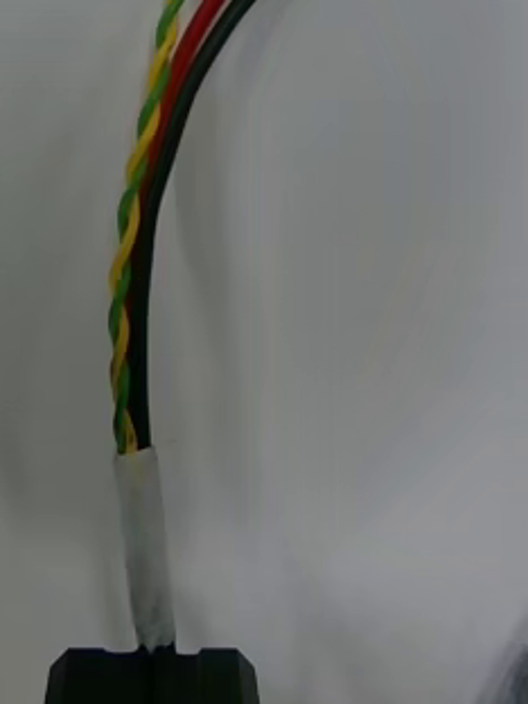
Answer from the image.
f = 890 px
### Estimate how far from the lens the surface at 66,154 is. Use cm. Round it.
10 centimetres

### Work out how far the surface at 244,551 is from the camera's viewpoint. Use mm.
121 millimetres

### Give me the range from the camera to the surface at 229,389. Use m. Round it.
0.11 metres

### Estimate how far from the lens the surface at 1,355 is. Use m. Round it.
0.11 metres

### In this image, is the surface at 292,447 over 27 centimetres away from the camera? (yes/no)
no

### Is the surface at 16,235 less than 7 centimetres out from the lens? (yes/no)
no

